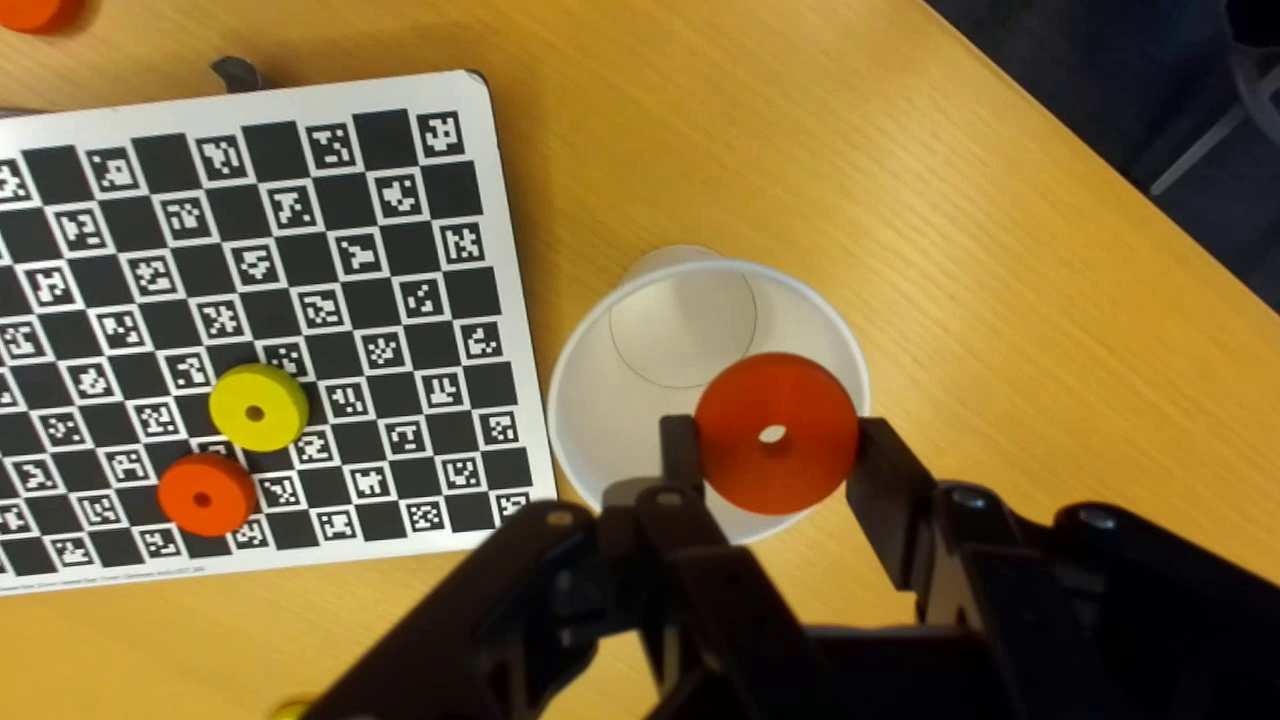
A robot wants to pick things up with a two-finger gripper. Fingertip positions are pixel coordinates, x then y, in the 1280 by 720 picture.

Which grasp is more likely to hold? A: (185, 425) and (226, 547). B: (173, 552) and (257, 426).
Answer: A

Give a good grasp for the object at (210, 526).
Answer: [[152, 446], [271, 530]]

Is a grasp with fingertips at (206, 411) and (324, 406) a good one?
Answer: Yes

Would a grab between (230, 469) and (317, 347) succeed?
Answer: No

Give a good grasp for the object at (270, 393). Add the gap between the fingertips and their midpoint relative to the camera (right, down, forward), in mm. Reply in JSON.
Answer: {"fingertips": [[203, 353], [321, 450]], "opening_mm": 59, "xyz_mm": [-155, 16, 300]}

